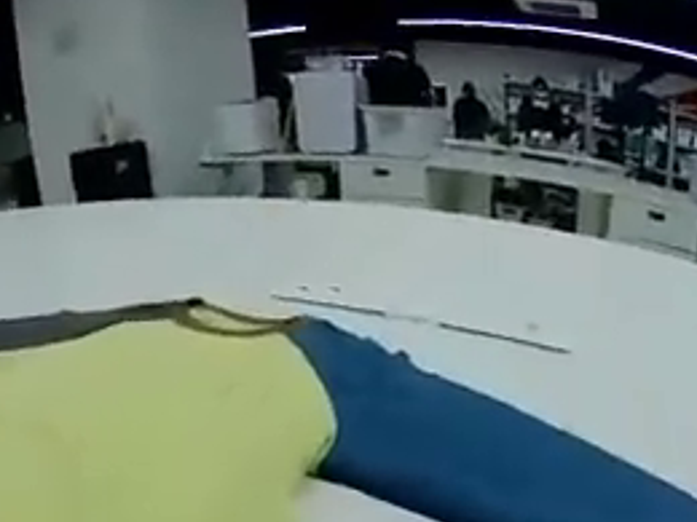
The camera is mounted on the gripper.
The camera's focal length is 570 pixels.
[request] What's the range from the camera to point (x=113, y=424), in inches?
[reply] I'd estimate 12.2 in.
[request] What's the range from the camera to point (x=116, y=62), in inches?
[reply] I'd estimate 105.8 in.
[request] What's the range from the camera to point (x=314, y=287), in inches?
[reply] I'd estimate 23.3 in.
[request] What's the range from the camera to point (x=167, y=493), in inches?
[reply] I'd estimate 9.7 in.
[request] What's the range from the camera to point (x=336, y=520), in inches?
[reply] I'd estimate 9.5 in.
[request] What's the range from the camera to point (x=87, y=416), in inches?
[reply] I'd estimate 12.5 in.
